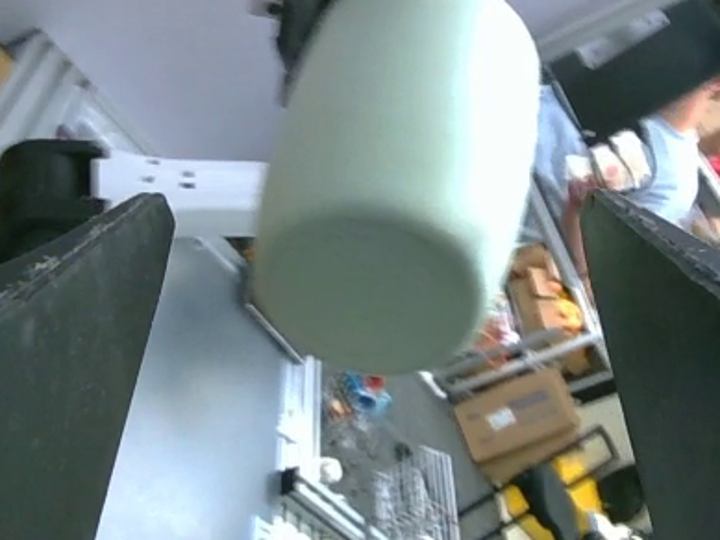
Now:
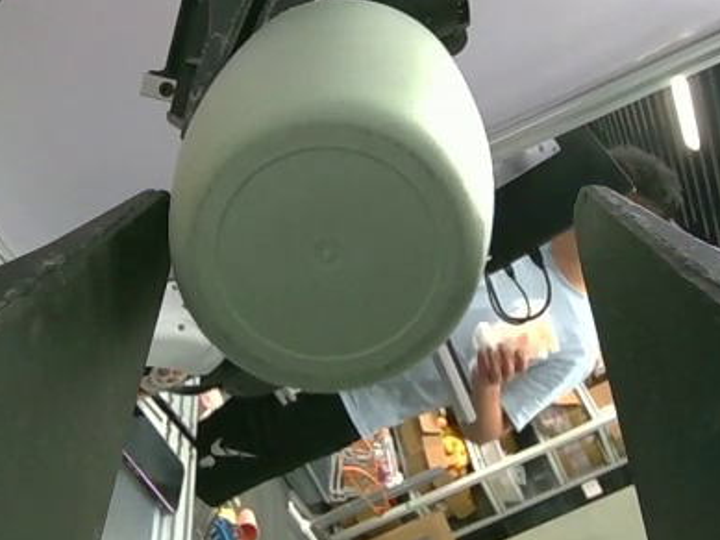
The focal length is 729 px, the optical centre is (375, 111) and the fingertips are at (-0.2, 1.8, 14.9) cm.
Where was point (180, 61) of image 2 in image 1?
out of view
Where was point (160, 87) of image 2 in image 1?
[267, 6]
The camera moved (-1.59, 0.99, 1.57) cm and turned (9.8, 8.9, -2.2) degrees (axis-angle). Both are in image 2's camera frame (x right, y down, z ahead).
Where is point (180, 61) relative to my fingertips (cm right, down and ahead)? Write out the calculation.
Match in image 1: out of view, so can't triangulate
Depth: about 28.9 cm
Right of the camera = (x - centre x) * depth / focal length = (180 - 375) * 28.9 / 729 = -7.7 cm
Down from the camera = (y - centre y) * depth / focal length = (61 - 111) * 28.9 / 729 = -2.0 cm
Offset = (right, down, depth) - fingertips = (-7.7, -2.0, 28.9) - (-0.2, 1.8, 14.9) = (-7.5, -3.8, 14.0) cm
Would closing now pinch that exact spot? no
